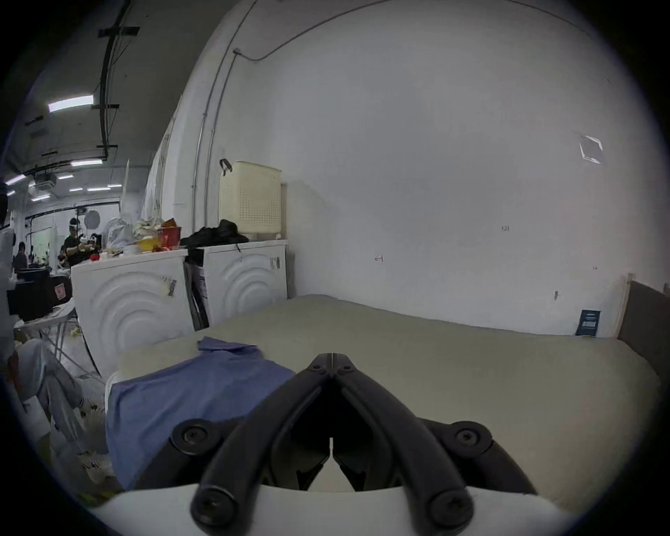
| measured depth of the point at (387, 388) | 438 millimeters |
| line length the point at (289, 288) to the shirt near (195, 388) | 1112 millimeters |
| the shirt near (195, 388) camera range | 363 millimeters |
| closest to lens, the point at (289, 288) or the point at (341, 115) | the point at (341, 115) |
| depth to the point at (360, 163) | 1020 millimeters |
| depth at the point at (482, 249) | 750 millimeters |
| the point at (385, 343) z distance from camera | 674 millimeters |
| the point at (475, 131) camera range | 648 millimeters |
